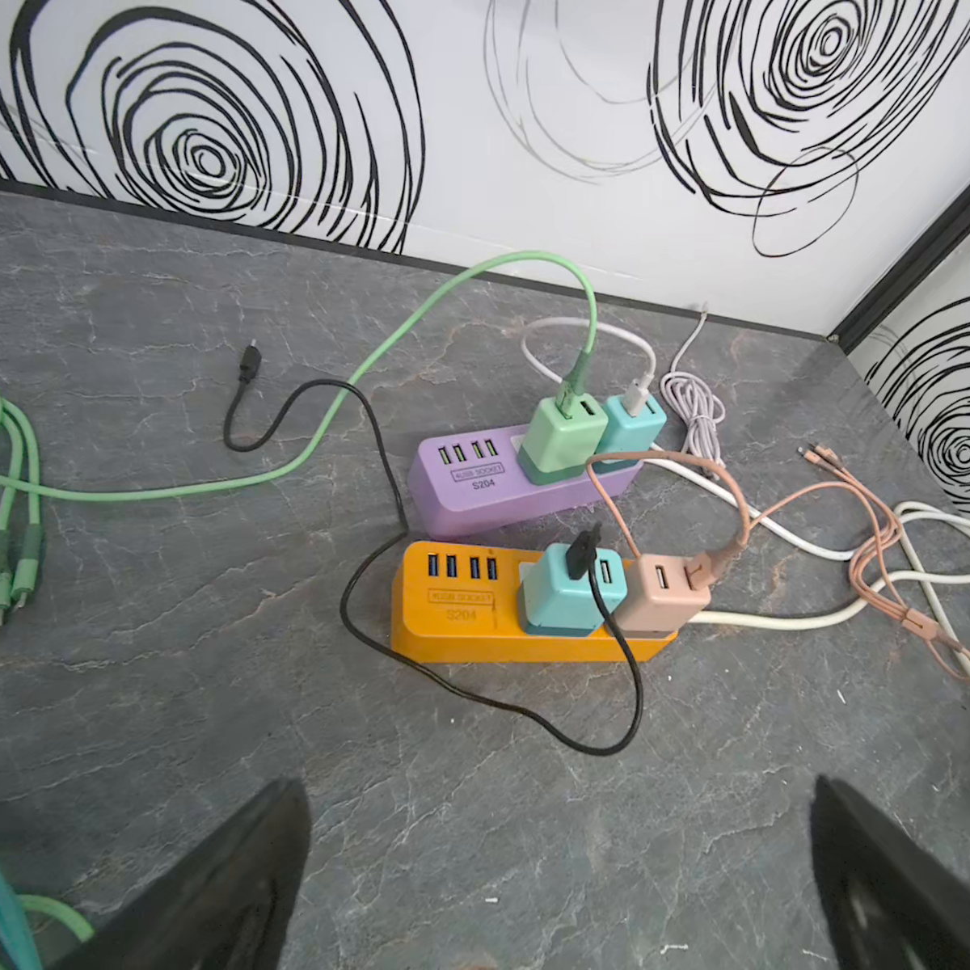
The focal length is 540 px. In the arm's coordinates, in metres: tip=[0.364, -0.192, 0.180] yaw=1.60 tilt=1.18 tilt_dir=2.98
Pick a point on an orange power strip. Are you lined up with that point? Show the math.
Orange power strip: pixel (454, 584)
Going straight down, the gripper lands at: (376, 894)
Error right in the image ~ 0.011 m
Error up in the image ~ 0.120 m
Image right, in the arm's axes = (cos(yaw), sin(yaw)) = (cos(1.60), sin(1.60)) = (-0.029, 1.000)
Image up, in the arm's axes = (-sin(yaw), cos(yaw)) = (-1.000, -0.029)
Move = error right * image right + error up * image up = 0.011 * (-0.029, 1.000) + 0.120 * (-1.000, -0.029) = (-0.120, 0.008) m
Target = tip + move = (0.364, -0.192) + (-0.120, 0.008) = (0.244, -0.184) m
Distance to move = sqrt((-0.120)**2 + 0.008**2) = 0.120 m
Lined up (within 0.02 m)? 0.120 >= 0.02, so no
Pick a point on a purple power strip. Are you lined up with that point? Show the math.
Purple power strip: pixel (476, 493)
Going straight down, the gripper lands at: (376, 894)
Error right in the image ~ 0.016 m
Error up in the image ~ 0.175 m
Image right, in the arm's axes = (cos(yaw), sin(yaw)) = (cos(1.60), sin(1.60)) = (-0.029, 1.000)
Image up, in the arm's axes = (-sin(yaw), cos(yaw)) = (-1.000, -0.029)
Move = error right * image right + error up * image up = 0.016 * (-0.029, 1.000) + 0.175 * (-1.000, -0.029) = (-0.175, 0.011) m
Target = tip + move = (0.364, -0.192) + (-0.175, 0.011) = (0.189, -0.181) m
Distance to move = sqrt((-0.175)**2 + 0.011**2) = 0.175 m
Lined up (within 0.02 m)? 0.175 >= 0.02, so no
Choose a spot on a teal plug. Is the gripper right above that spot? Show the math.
Teal plug: pixel (557, 597)
Going straight down, the gripper lands at: (376, 894)
Error right in the image ~ 0.049 m
Error up in the image ~ 0.101 m
Image right, in the arm's axes = (cos(yaw), sin(yaw)) = (cos(1.60), sin(1.60)) = (-0.029, 1.000)
Image up, in the arm's axes = (-sin(yaw), cos(yaw)) = (-1.000, -0.029)
Move = error right * image right + error up * image up = 0.049 * (-0.029, 1.000) + 0.101 * (-1.000, -0.029) = (-0.102, 0.046) m
Target = tip + move = (0.364, -0.192) + (-0.102, 0.046) = (0.262, -0.146) m
Distance to move = sqrt((-0.102)**2 + 0.046**2) = 0.112 m
Lined up (within 0.02 m)? 0.112 >= 0.02, so no
